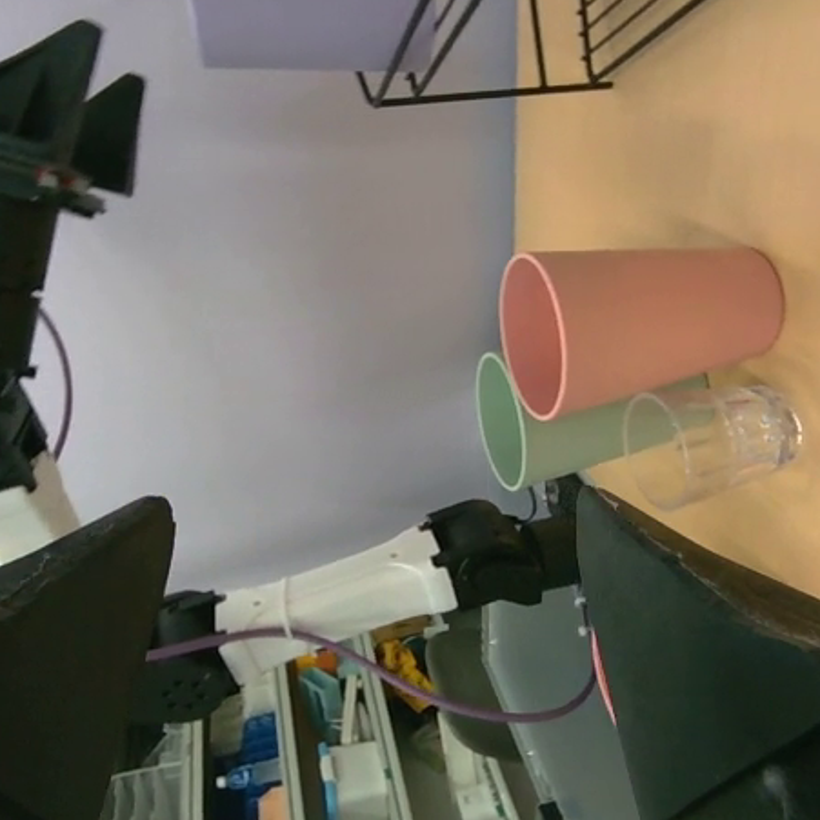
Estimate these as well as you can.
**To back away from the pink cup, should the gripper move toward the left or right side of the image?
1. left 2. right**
1

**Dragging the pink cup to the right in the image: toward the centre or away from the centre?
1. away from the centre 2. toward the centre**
1

